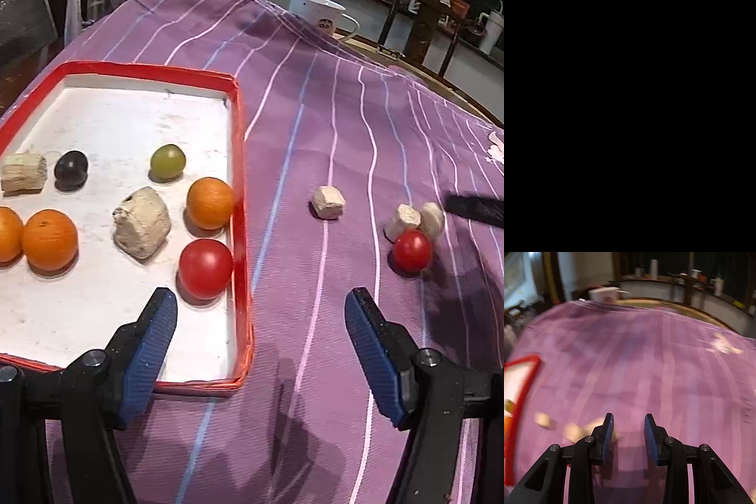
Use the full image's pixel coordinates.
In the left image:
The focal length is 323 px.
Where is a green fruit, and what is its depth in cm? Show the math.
Location: (168, 161)
Edge pixels: (150, 162), (186, 162)
Size in the image = 186 − 150 = 36 px
Actual size ≈ 2.7 cm
Distance from the camera = focal length × actual size ÷ size in the image = 323 × 2.7 ÷ 36 = 24.2 cm
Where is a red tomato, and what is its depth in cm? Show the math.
Location: (206, 268)
Edge pixels: (206, 238), (206, 300)
Size in the image = 300 − 238 = 62 px
Actual size ≈ 3.4 cm
Distance from the camera = focal length × actual size ÷ size in the image = 323 × 3.4 ÷ 62 = 17.7 cm
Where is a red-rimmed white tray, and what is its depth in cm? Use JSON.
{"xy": [240, 191], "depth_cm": 21.3}
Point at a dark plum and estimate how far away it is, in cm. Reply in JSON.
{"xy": [72, 168], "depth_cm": 19.8}
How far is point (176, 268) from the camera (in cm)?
18.9
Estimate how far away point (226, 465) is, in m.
0.12
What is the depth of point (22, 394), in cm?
5.5
